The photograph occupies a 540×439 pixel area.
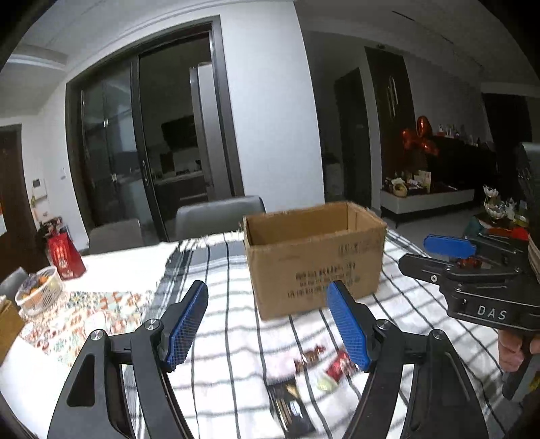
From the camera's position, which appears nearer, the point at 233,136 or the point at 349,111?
the point at 233,136

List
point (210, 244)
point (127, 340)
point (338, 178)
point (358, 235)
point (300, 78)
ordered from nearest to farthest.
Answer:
point (127, 340) → point (358, 235) → point (210, 244) → point (300, 78) → point (338, 178)

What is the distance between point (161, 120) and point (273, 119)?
87.21 inches

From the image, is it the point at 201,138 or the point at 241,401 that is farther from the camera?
the point at 201,138

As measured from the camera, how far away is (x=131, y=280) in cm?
51.4

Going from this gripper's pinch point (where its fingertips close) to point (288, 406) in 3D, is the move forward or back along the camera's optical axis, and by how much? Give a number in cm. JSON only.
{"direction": "forward", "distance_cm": 5.8}

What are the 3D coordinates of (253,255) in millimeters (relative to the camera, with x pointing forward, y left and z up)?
(290, 20, -37)

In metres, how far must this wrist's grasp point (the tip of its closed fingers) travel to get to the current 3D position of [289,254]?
0.17

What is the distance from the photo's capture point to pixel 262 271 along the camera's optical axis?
301 mm

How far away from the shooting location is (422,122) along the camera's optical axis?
1.90 meters

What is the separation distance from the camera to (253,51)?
1.06m

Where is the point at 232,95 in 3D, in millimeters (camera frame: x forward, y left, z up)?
(1191, 242, 913)

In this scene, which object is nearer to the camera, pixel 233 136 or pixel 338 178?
pixel 233 136

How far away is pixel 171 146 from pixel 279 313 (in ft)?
10.43

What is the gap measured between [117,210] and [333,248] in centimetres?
188.4

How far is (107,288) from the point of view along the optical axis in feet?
1.58

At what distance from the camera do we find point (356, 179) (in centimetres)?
302.8

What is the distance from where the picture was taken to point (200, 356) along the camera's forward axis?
0.28 meters

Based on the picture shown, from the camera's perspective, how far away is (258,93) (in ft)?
3.94

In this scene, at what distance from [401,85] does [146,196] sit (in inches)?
125.58

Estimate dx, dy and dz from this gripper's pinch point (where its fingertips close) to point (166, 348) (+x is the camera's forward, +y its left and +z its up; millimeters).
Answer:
(-62, 42, -15)

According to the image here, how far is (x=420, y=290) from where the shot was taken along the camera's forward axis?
1.082ft

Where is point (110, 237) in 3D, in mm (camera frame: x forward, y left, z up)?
(745, 714, -34)

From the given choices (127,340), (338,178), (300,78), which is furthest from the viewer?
(338,178)

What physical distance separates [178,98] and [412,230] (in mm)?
3510

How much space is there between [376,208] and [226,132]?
2226 mm

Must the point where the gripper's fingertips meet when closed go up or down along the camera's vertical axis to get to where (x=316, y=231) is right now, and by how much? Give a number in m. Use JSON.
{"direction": "up", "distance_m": 0.032}
